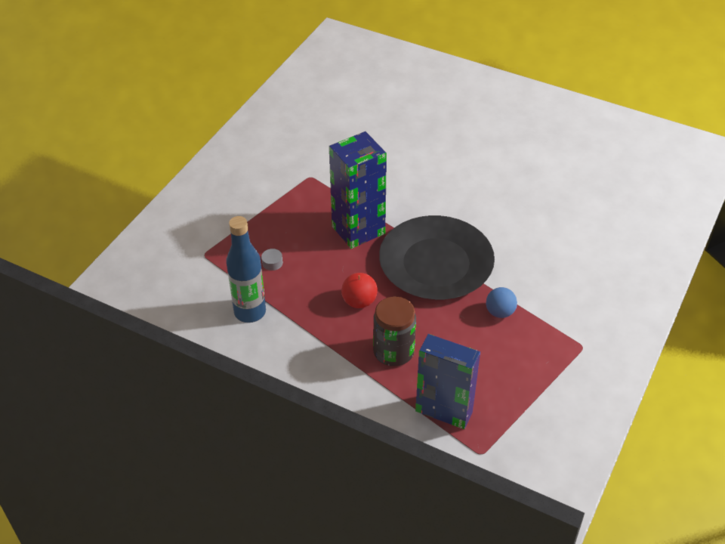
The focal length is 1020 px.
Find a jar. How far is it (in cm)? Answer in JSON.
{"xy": [394, 331], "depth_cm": 172.8}
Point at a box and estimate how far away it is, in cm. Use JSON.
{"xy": [446, 381], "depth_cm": 163.5}
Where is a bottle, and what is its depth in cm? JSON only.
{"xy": [245, 274], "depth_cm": 177.4}
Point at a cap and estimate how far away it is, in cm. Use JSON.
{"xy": [272, 259], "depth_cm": 194.9}
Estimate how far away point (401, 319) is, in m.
1.724
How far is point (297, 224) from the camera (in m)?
2.039
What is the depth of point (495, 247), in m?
1.997
